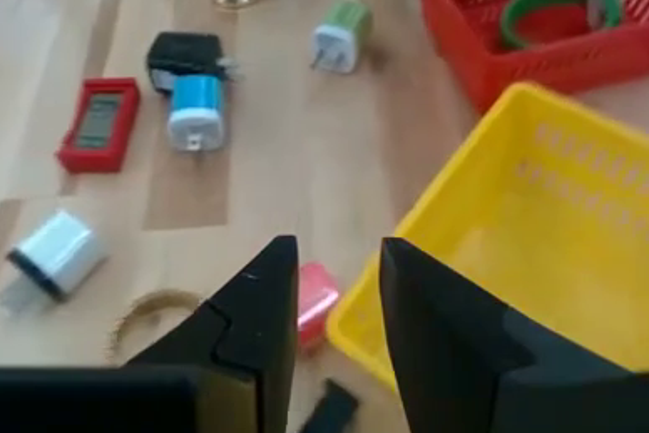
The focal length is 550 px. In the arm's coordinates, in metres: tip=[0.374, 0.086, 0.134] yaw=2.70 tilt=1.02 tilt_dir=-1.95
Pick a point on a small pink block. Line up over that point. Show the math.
Small pink block: at (318, 295)
Going straight down, the gripper lands at: (349, 424)
Gap right in the image ≈ -0.010 m
Gap up in the image ≈ 0.047 m
Image right, in the arm's axes = (cos(yaw), sin(yaw)) = (cos(2.70), sin(2.70)) = (-0.904, 0.427)
Image up, in the arm's axes = (-sin(yaw), cos(yaw)) = (-0.427, -0.904)
Move = gap right × image right + gap up × image up = -0.010 × (-0.904, 0.427) + 0.047 × (-0.427, -0.904) = (-0.011, -0.047) m
Goal = tip + move = (0.374, 0.086) + (-0.011, -0.047) = (0.363, 0.039) m
Length of the move = √((-0.011)² + (-0.047)²) = 0.048 m
Lined up before the move (within 0.02 m)? 0.048 ≥ 0.02, so no
